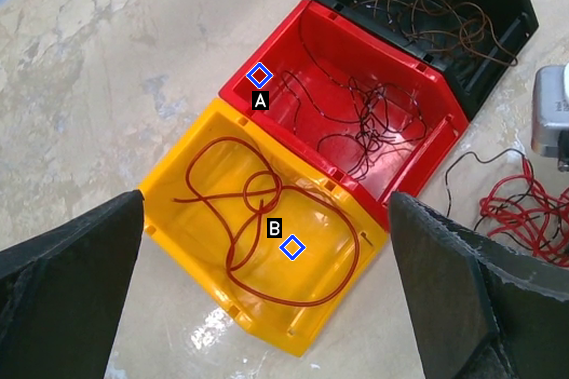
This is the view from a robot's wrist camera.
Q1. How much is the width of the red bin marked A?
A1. The physical width of the red bin marked A comes out to 4.7 inches.

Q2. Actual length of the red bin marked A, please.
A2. Judging from the image, the red bin marked A is about 7.1 inches long.

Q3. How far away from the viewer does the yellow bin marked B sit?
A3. The camera's distance to the yellow bin marked B comes out to 14.8 inches.

